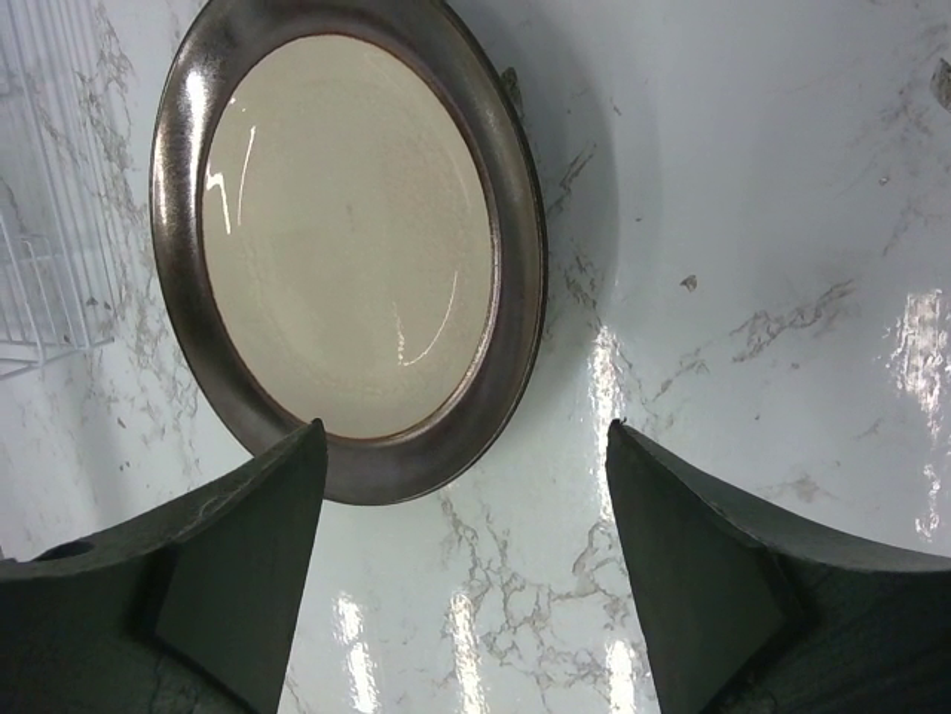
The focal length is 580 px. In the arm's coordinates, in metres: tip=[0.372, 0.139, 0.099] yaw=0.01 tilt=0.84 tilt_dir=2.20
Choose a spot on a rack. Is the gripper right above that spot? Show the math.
Rack: at (45, 223)
Where the gripper would land: (589, 372)
Offset right in the image ≈ -0.426 m
Offset up in the image ≈ 0.060 m
Image right, in the arm's axes = (cos(yaw), sin(yaw)) = (cos(0.01), sin(0.01)) = (1.000, 0.010)
Image up, in the arm's axes = (-sin(yaw), cos(yaw)) = (-0.010, 1.000)
Move = offset right × image right + offset up × image up = -0.426 × (1.000, 0.010) + 0.060 × (-0.010, 1.000) = (-0.427, 0.056) m
New position = tip + move = (0.372, 0.139) + (-0.427, 0.056) = (-0.055, 0.195) m
Distance to move = √((-0.427)² + 0.056²) = 0.431 m
Lined up (within 0.02 m)? 0.431 ≥ 0.02, so no
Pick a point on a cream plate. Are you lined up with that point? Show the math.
Cream plate: at (349, 240)
Where the gripper would land: (589, 372)
Offset right in the image ≈ -0.109 m
Offset up in the image ≈ 0.049 m
Image right, in the arm's axes = (cos(yaw), sin(yaw)) = (cos(0.01), sin(0.01)) = (1.000, 0.010)
Image up, in the arm's axes = (-sin(yaw), cos(yaw)) = (-0.010, 1.000)
Move = offset right × image right + offset up × image up = -0.109 × (1.000, 0.010) + 0.049 × (-0.010, 1.000) = (-0.109, 0.048) m
New position = tip + move = (0.372, 0.139) + (-0.109, 0.048) = (0.263, 0.187) m
Distance to move = √((-0.109)² + 0.048²) = 0.119 m
Lined up (within 0.02 m)? 0.119 ≥ 0.02, so no
